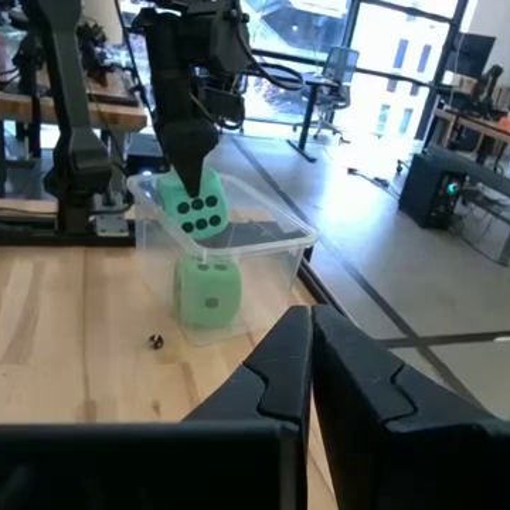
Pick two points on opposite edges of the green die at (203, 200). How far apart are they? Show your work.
True span ≈ 8.2 cm
Edges: (165, 210), (224, 196)
Apparent span = √((224 - 165)² + (210 - 196)²) = 61 px
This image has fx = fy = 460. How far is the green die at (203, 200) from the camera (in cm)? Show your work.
Distance = focal length × true span / apparent span = 460 × 8.2 / 61 = 61.8 cm
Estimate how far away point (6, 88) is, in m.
1.56
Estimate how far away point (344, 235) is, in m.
3.13
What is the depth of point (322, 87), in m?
4.87
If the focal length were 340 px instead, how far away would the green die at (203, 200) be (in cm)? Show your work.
Distance = focal length × true span / apparent span = 340 × 8.2 / 61 = 45.7 cm
